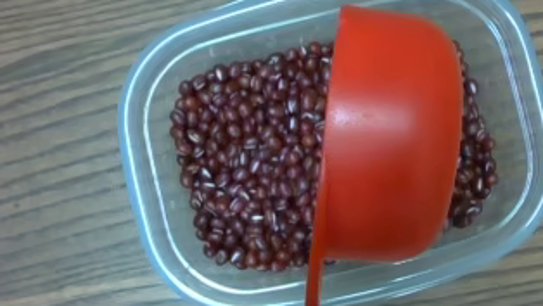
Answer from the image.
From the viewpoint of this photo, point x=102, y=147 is 0.290 metres away.
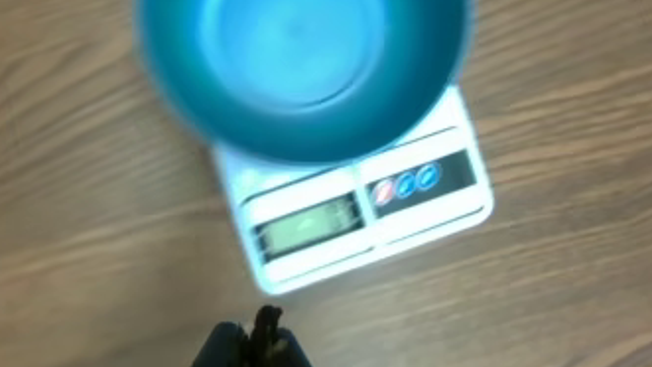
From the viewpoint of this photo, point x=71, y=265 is 0.394 metres away.
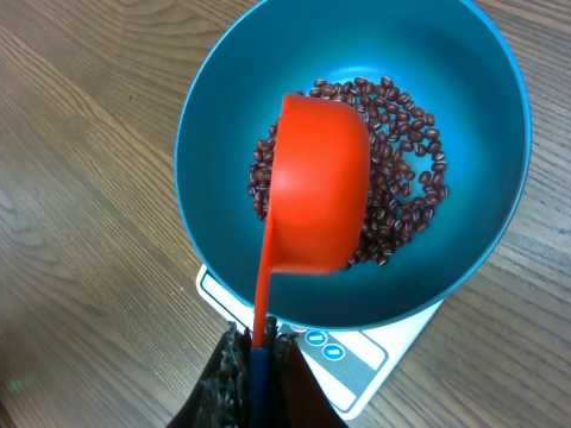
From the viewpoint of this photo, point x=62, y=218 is 0.397 metres away.
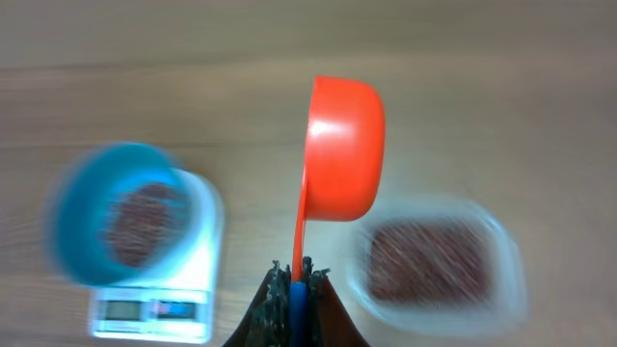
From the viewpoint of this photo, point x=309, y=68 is 0.496 metres away.
